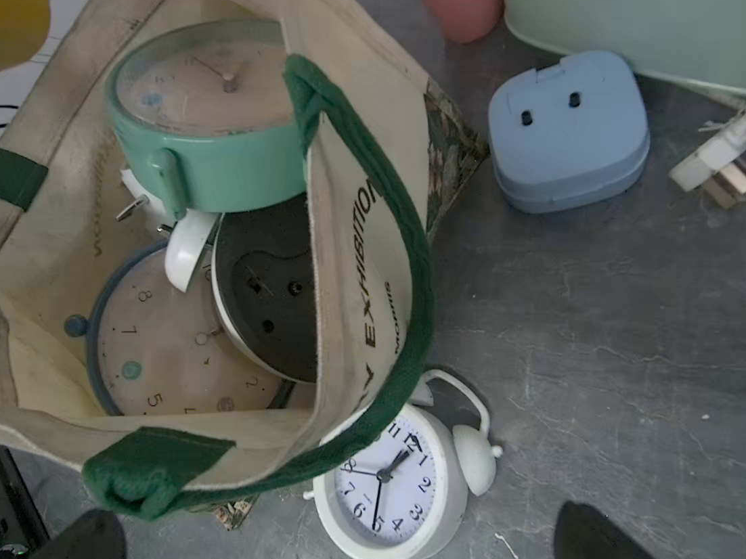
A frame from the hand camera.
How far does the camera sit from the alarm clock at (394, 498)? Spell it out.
Two hundred sixty-seven millimetres

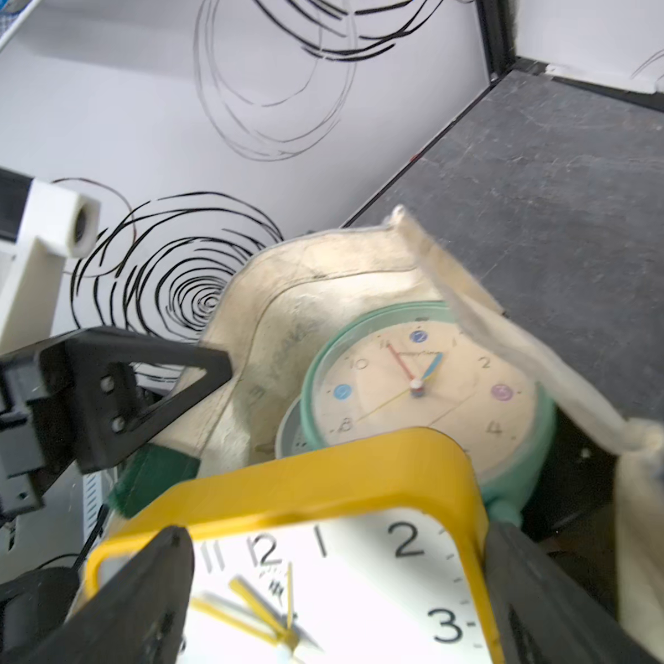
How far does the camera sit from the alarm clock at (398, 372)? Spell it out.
One hundred ninety-four millimetres

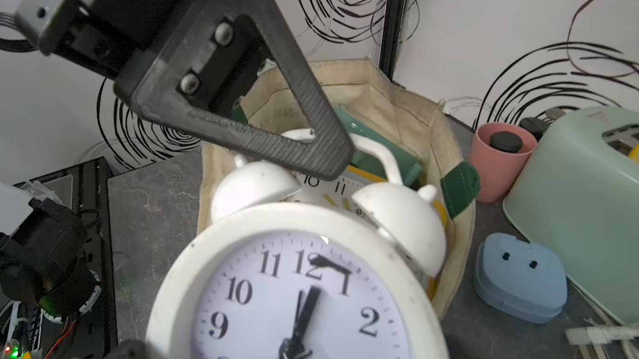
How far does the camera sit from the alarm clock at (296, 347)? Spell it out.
Eighty-nine millimetres

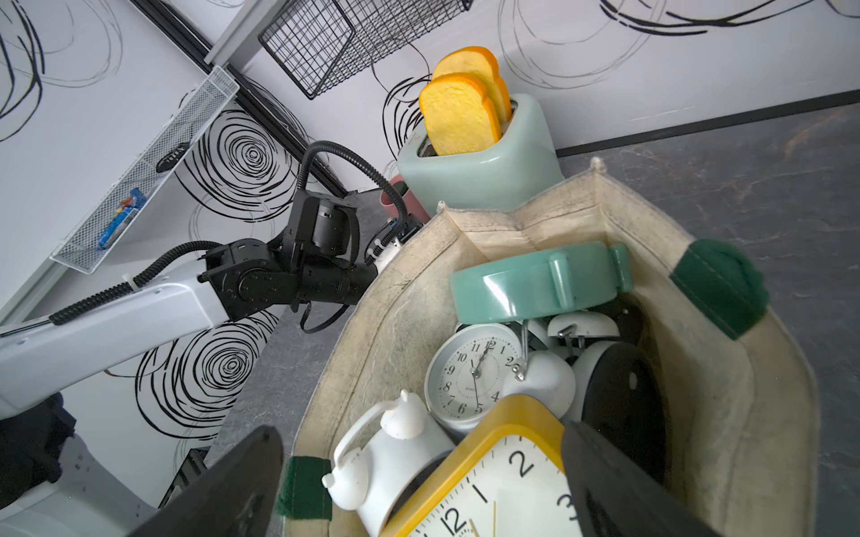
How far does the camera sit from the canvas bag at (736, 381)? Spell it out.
One hundred forty-seven millimetres

